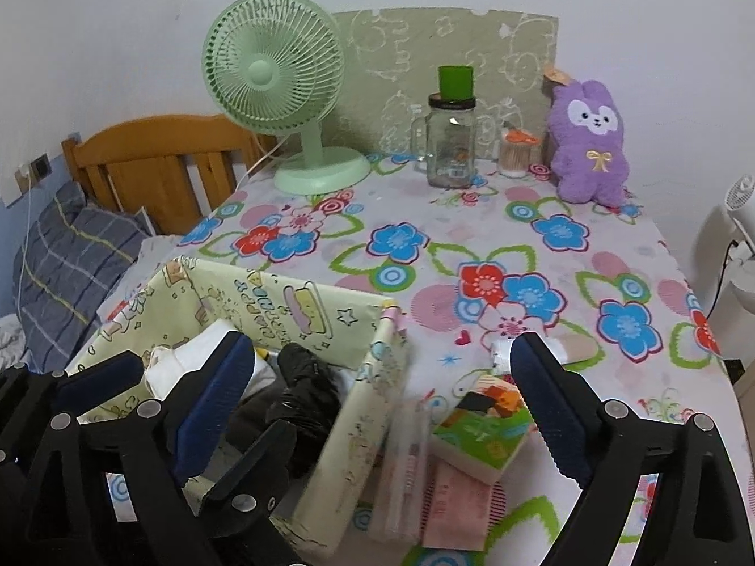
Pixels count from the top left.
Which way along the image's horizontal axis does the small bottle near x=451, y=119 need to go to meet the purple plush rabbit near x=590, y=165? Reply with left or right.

right

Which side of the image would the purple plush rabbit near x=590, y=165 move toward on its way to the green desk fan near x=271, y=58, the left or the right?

left

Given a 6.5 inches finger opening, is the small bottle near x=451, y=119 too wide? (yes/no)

no

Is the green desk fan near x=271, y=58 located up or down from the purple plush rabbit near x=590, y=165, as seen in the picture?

up

